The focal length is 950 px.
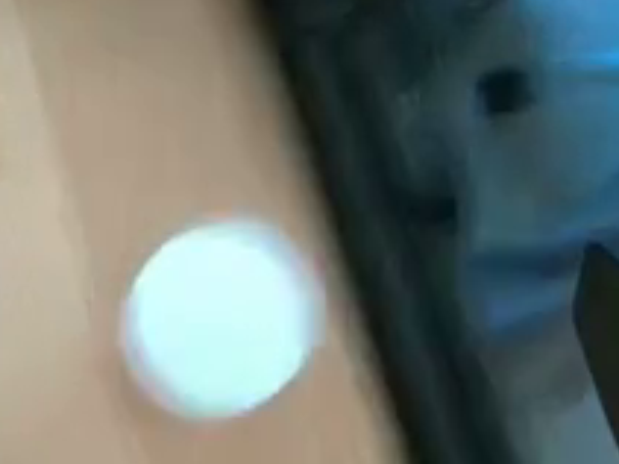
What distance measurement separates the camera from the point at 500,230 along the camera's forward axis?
21.2cm

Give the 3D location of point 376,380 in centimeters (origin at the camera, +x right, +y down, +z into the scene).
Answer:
(1.3, 3.0, 20.3)

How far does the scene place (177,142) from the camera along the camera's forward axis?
0.201 metres

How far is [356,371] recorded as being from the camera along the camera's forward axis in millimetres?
202

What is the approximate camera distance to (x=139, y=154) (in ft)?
0.651

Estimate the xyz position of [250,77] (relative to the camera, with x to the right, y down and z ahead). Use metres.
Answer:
(-0.013, -0.034, 0.208)

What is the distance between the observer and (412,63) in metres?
0.182

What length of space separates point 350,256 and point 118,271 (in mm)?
49

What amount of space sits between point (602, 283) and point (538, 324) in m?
0.104

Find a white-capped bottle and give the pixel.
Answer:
(221, 315)

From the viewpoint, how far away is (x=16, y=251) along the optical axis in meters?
0.188

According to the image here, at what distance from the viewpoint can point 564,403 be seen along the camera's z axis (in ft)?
0.681

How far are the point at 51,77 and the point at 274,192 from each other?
54 mm

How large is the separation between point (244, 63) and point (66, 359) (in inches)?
2.93

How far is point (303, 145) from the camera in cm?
20.9
